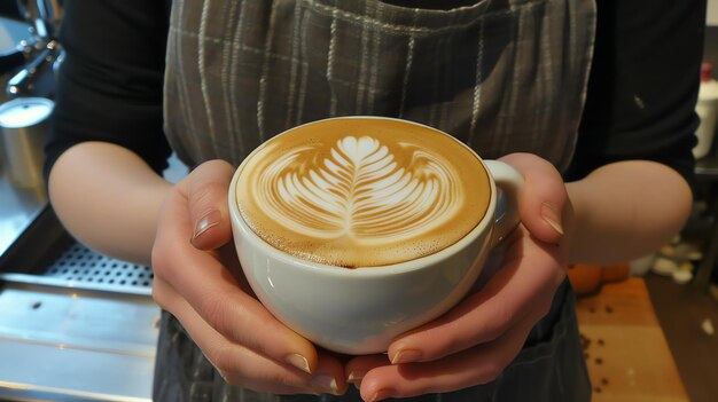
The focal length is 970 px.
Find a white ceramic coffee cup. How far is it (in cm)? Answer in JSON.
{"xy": [373, 289], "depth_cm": 42.1}
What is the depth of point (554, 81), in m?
0.624
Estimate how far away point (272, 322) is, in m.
0.464
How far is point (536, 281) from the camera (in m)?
0.489
